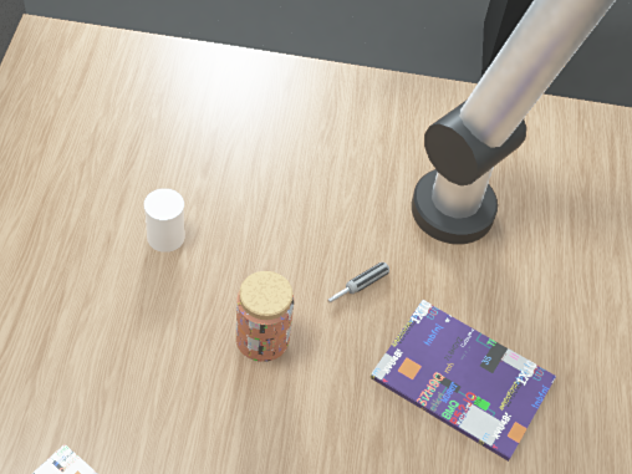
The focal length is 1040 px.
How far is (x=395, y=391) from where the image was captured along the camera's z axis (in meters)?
1.488

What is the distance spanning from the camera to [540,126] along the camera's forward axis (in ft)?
5.974

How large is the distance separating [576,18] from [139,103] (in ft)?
2.687

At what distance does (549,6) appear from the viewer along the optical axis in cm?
124.1

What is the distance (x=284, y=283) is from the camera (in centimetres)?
143.4

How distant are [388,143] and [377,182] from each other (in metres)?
0.088

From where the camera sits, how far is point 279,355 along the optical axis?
1.501 metres

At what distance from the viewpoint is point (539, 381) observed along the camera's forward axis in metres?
1.509

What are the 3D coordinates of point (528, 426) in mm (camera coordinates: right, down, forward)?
(298, 265, 1466)

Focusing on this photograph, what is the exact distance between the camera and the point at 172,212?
154.3 centimetres

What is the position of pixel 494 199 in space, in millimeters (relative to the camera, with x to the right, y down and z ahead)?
(287, -60, 1670)

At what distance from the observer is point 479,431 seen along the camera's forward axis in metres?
1.455

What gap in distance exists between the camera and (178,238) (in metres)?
1.589

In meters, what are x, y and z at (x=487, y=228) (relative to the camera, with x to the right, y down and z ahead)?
(0.271, -0.014, 1.646)
